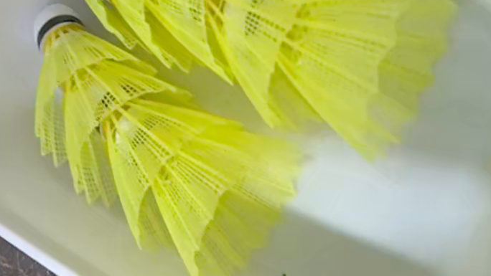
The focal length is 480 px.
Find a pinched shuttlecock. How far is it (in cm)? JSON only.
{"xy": [329, 24], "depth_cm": 15.2}
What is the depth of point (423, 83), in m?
0.181
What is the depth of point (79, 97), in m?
0.215
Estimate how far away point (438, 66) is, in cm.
18.3
